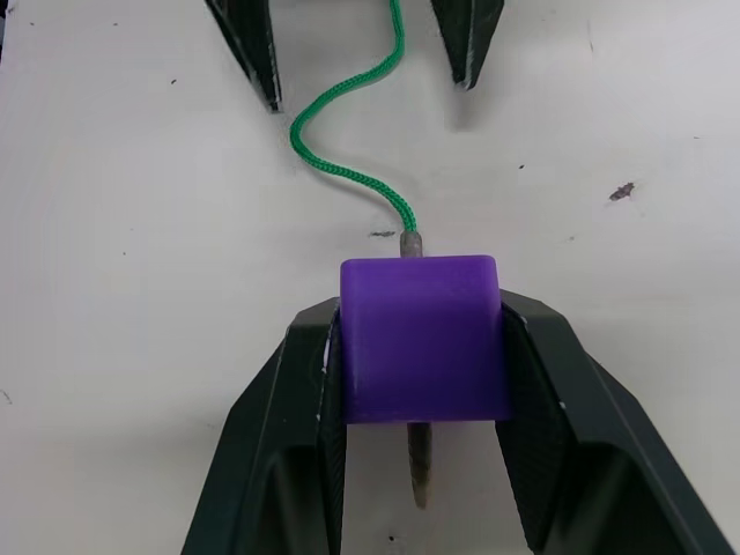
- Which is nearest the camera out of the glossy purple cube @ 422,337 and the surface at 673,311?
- Pretty sure it's the glossy purple cube @ 422,337.
